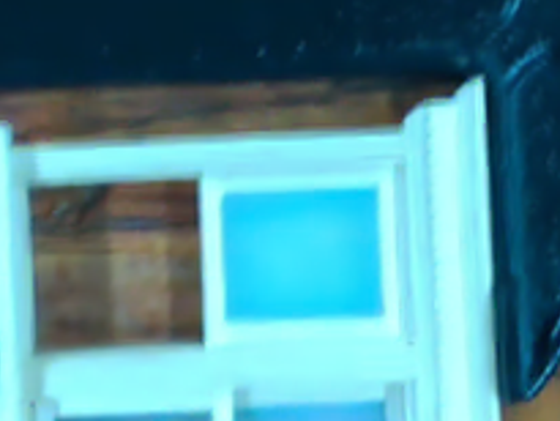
The camera's distance to point (422,61) comes out to 367 mm.
The depth of point (228,280) is 377 mm.
The distance from the camera to point (413,263) is 371 mm.
From the lens, point (375,129) is about 371 mm away.
From the viewpoint of this photo, point (47,143) is 382 mm away.
